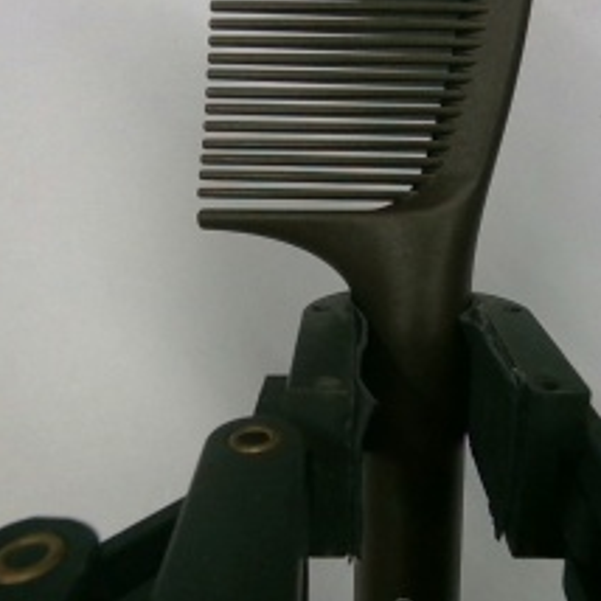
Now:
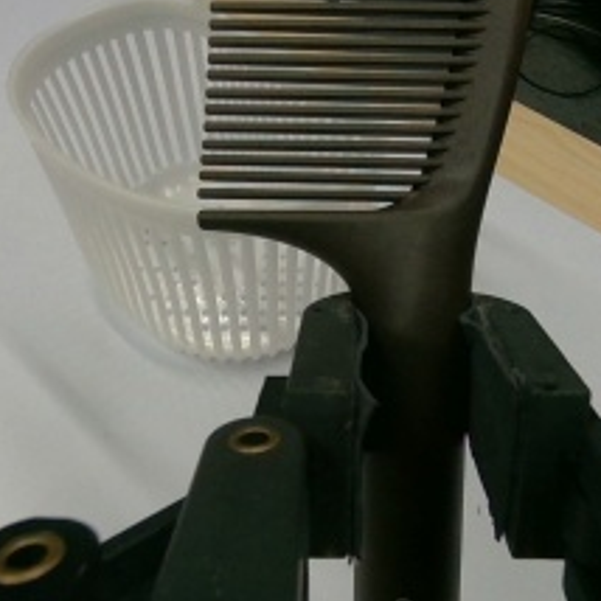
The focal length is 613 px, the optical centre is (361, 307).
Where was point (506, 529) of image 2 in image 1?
on the gripper
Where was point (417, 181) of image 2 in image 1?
moved
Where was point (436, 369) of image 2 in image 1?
on the gripper
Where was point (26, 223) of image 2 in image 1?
out of view
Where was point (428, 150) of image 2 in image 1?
moved
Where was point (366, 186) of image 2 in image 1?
moved
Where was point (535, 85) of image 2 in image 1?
out of view
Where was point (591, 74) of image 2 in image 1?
out of view
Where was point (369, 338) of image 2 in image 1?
on the gripper
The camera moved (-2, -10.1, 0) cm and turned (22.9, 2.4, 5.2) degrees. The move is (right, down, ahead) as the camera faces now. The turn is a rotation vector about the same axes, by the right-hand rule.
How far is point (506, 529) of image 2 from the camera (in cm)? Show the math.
Same point in image 1: it moves with the camera, so can't triangulate
Depth ≈ 7.7 cm
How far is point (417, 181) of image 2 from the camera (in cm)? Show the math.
Same point in image 1: it moved, so can't triangulate
Depth ≈ 8.0 cm
